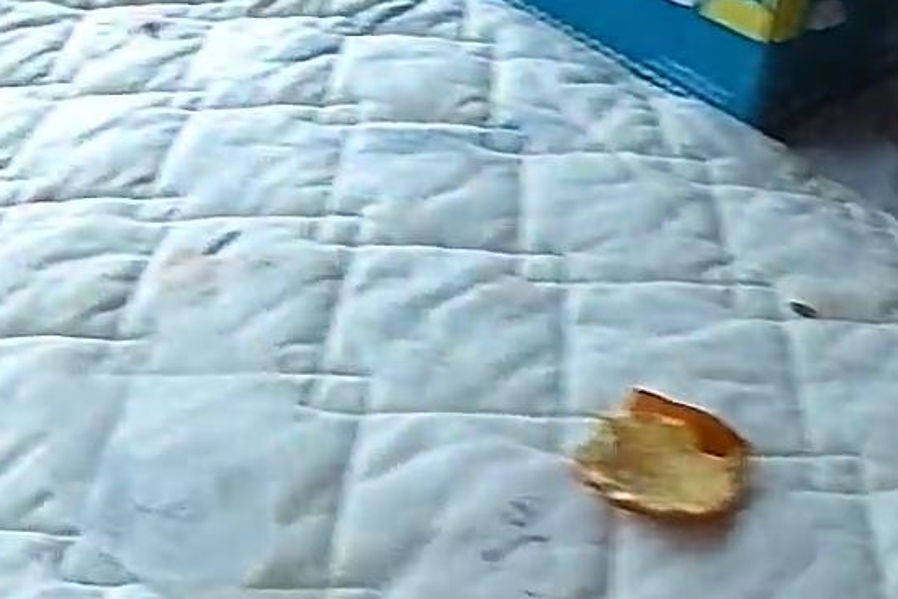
Of the pair the orange peel and the white quilted mattress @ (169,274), the one farther out is the white quilted mattress.
Judging from the image, the orange peel is about 5 cm long.
The width of the orange peel is 3 cm.
